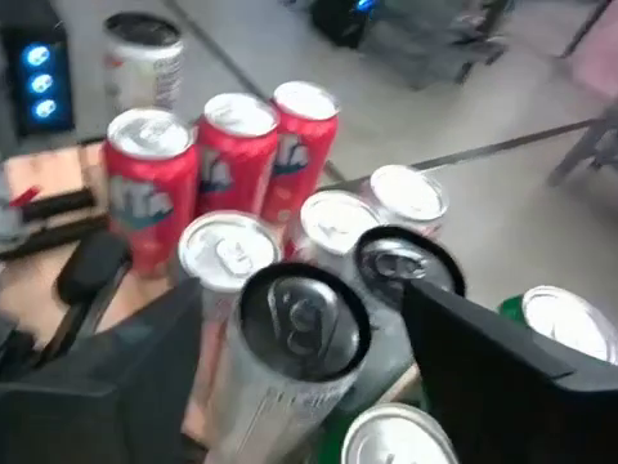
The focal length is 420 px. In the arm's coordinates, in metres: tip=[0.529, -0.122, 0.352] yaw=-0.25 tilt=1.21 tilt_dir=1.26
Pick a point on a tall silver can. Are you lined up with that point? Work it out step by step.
Tall silver can: at (296, 340)
Spot straight below the gripper: (266, 427)
Offset right in the image: about 0.006 m
Offset up in the image: about 0.018 m
Image right, in the arm's axes = (cos(yaw), sin(yaw)) = (cos(-0.25), sin(-0.25)) = (0.969, -0.247)
Image up, in the arm's axes = (-sin(yaw), cos(yaw)) = (0.247, 0.969)
Move = offset right * image right + offset up * image up = 0.006 * (0.969, -0.247) + 0.018 * (0.247, 0.969) = (0.010, 0.016) m
Goal = tip + move = (0.529, -0.122) + (0.010, 0.016) = (0.539, -0.106) m
Length of the move = sqrt(0.010^2 + 0.016^2) = 0.019 m
Lined up (within 0.02 m)? 0.019 < 0.02, so yes
